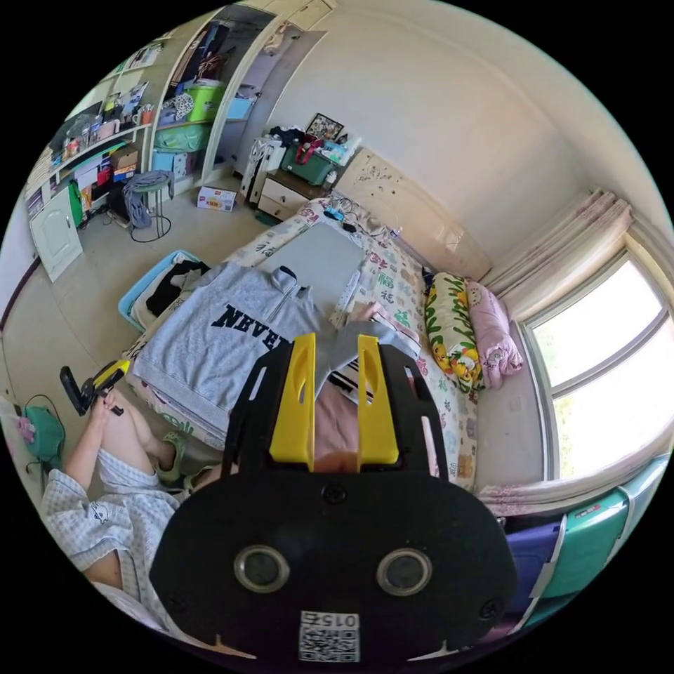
A string stretched from the point at [243, 203] to the point at [180, 413] would measure 2915 mm.
Along the camera's viewing axis, the point at [241, 293] is 973 mm out.
The distance from the camera to the point at [324, 334] is 1149 mm.
The point at [381, 307] has a depth from the camera of 1131 mm.
The camera sees the point at [175, 241] at a depth of 1510 mm.
The point at [180, 413] is at a depth of 516 mm.
The scene depth at the point at [384, 201] is 2260 mm.
In the real scene, the point at [384, 201] and the point at [324, 334] are separated by 2268 mm, point to point.
